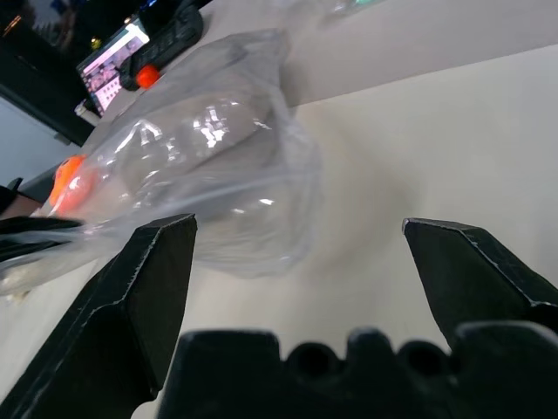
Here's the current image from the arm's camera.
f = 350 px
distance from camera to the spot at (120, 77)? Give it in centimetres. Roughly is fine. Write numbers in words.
Seventy-two centimetres.

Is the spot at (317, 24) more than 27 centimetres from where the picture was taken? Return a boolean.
True

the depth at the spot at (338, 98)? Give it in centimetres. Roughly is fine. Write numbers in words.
Thirty-two centimetres.

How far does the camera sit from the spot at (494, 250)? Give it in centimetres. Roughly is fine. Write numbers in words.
Seven centimetres.

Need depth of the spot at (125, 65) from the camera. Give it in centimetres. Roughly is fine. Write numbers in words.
Seventy-two centimetres.

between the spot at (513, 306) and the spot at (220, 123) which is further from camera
The spot at (220, 123).

